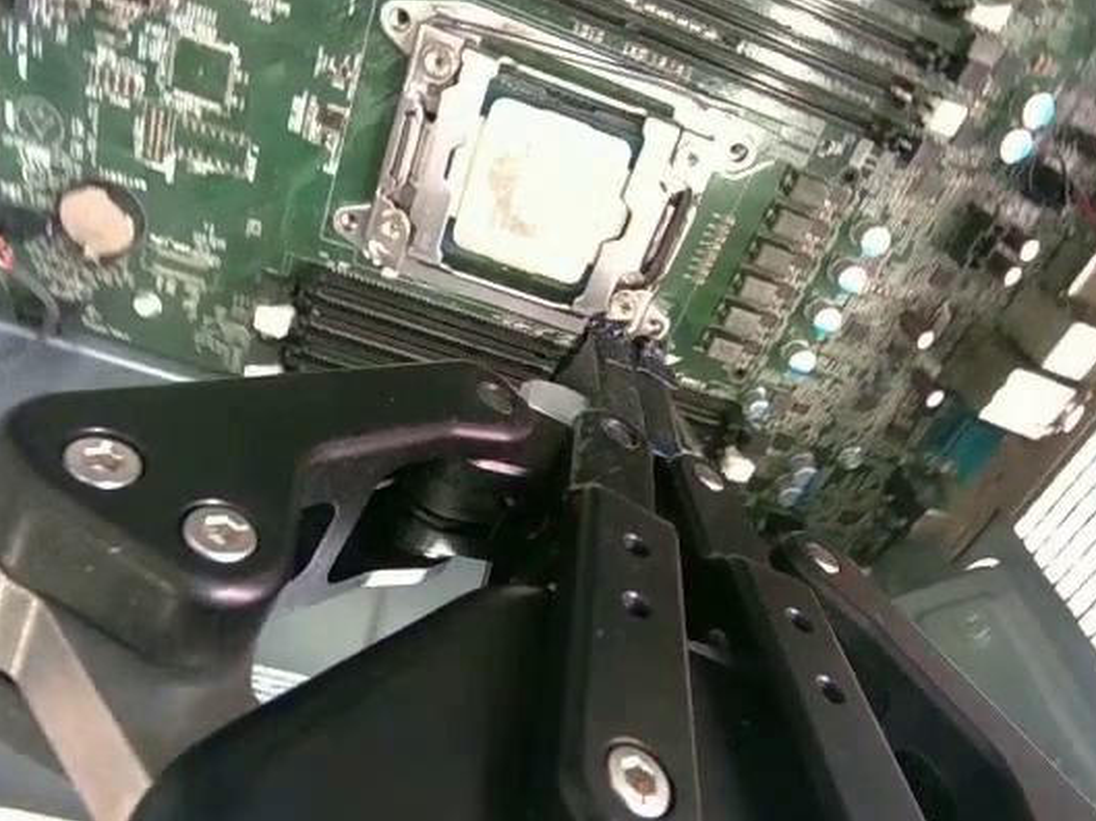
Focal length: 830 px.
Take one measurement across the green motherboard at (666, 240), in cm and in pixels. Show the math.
Physical span ≈ 29.8 cm
Edge pixels: (13, 240), (1094, 240)
Apparent span = 1094 − 13 = 1081 px
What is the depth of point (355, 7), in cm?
20.2
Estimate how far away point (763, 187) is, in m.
0.226
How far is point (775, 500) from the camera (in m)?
0.285
